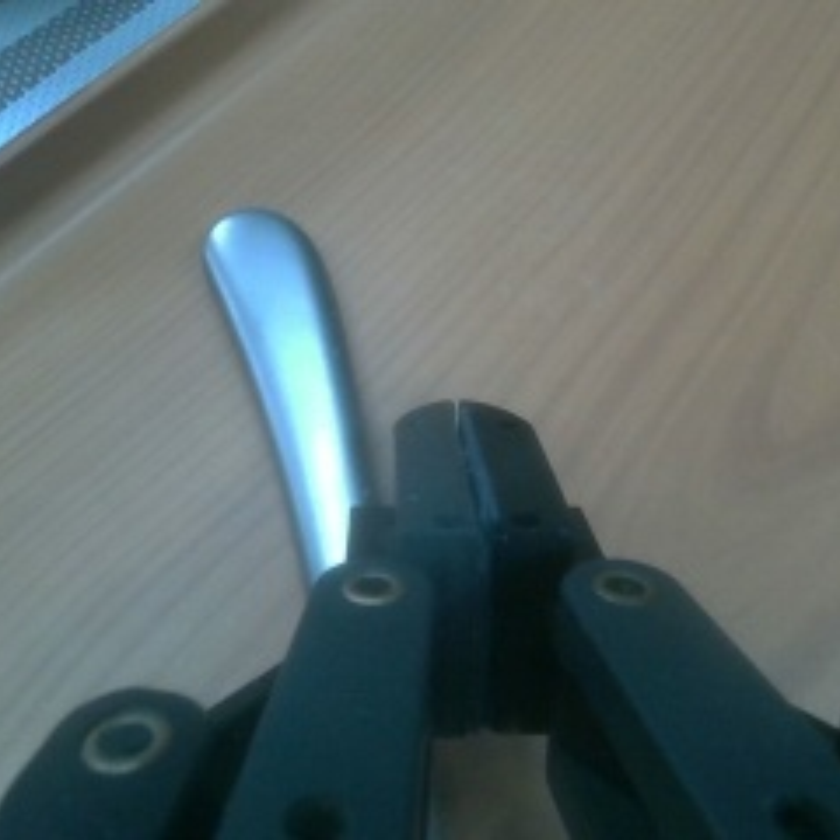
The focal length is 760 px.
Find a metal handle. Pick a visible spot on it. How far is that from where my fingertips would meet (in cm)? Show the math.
Where the fingertips would meet: at (446, 470), depth ≈ 11.4 cm
Metal handle: at (288, 376), depth ≈ 11.7 cm
Forward = object depth - fingertip depth = 11.7 - 11.4 = 0.3 cm
Right of the fingertips ≈ -2.4 cm
Down from the fingertips ≈ -1.4 cm
Total distance = √(forward² + right² + down²) = √(0.3² + (-2.4)² + (-1.4)²) = 2.8 cm
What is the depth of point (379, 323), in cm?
12.5
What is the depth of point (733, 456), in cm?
12.0
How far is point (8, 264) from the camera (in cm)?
12.3
